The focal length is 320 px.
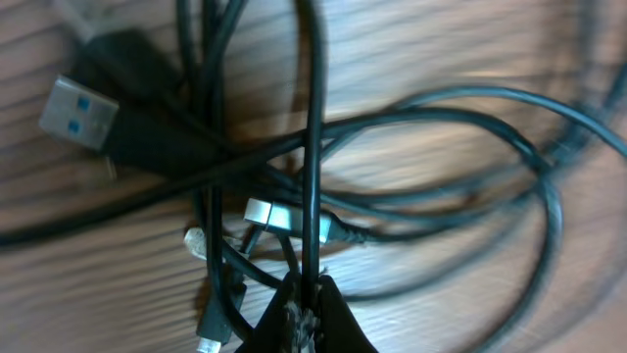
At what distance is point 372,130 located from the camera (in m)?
0.109

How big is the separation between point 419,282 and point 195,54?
12.0 cm

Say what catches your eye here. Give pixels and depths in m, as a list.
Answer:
- USB plug [78, 113]: 0.090 m

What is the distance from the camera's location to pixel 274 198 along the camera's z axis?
0.352 ft

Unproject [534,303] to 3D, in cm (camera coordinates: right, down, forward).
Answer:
(10.5, 6.0, 15.0)

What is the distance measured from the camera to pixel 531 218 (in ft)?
0.439

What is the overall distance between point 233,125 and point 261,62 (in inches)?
0.83

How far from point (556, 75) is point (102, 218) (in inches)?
6.53

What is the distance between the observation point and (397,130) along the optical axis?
0.111 meters

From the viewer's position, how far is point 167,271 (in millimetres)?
113

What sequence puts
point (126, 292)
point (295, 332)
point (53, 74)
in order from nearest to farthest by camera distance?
point (295, 332)
point (53, 74)
point (126, 292)

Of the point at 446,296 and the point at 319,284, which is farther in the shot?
the point at 446,296

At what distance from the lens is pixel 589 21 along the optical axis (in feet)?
0.363

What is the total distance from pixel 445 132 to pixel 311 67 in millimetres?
54

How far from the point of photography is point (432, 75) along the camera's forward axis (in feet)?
0.351

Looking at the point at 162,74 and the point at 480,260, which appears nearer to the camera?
the point at 162,74

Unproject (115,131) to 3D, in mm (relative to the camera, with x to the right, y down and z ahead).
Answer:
(-57, -13, 91)

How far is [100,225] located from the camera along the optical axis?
0.103 metres
